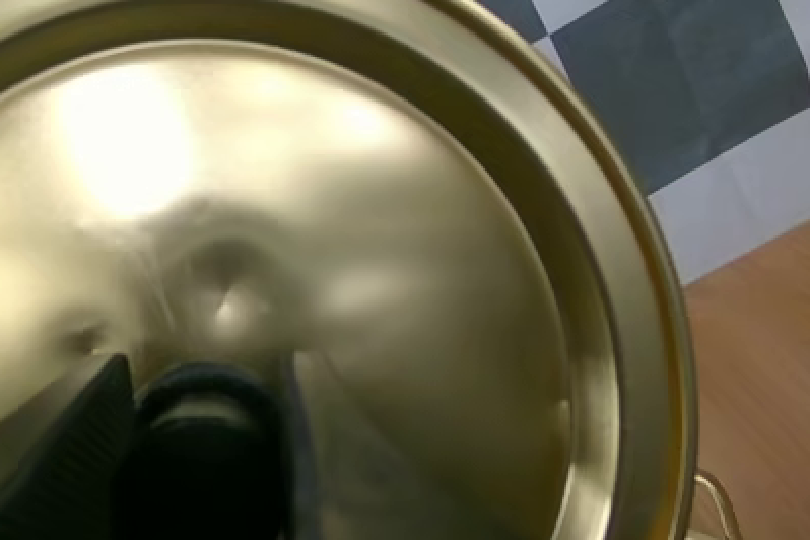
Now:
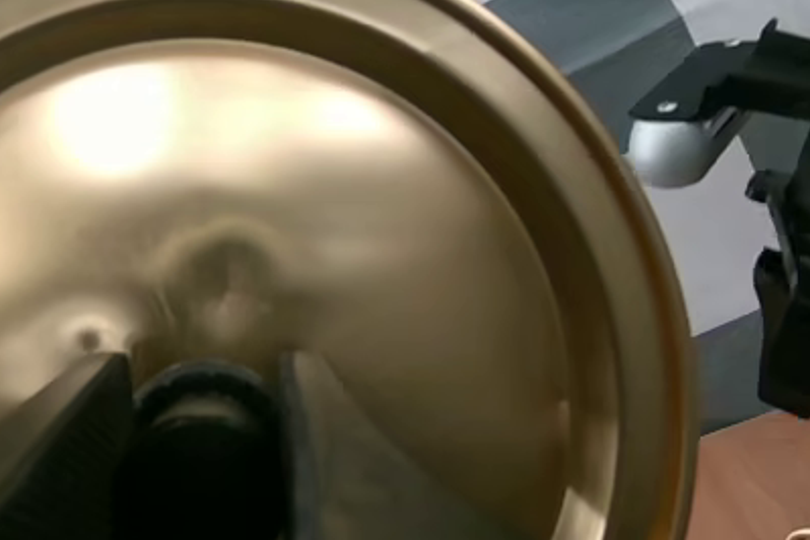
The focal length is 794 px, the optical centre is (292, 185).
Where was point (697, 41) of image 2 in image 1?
out of view
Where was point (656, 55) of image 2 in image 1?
out of view
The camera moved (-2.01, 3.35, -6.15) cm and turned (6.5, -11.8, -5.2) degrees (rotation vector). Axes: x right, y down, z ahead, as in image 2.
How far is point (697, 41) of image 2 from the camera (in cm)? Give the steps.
Same point in image 1: out of view, so can't triangulate
Estimated depth ≈ 58.9 cm
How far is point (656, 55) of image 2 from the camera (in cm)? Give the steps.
Same point in image 1: out of view, so can't triangulate
Estimated depth ≈ 59.7 cm
